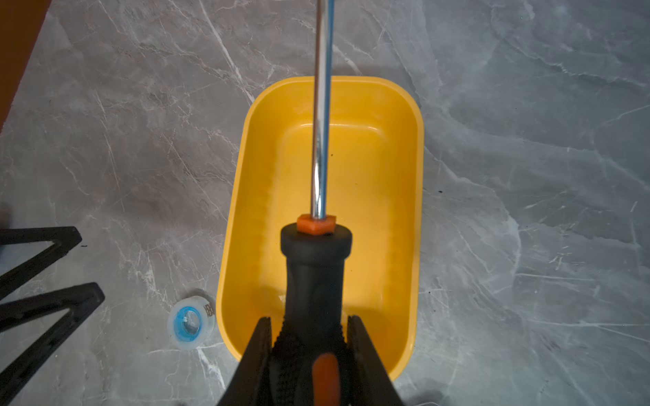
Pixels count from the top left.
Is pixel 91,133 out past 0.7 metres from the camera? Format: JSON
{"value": false}
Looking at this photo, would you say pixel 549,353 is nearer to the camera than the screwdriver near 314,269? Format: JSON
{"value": false}
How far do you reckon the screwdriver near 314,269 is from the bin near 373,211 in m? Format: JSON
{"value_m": 0.183}
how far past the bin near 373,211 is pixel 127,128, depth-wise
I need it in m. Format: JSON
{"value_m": 0.060}
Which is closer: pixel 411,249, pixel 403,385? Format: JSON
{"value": "pixel 411,249"}
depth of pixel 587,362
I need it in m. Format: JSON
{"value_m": 0.215}
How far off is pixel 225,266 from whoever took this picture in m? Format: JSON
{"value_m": 0.210}
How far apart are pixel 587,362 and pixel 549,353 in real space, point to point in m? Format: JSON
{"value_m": 0.029}
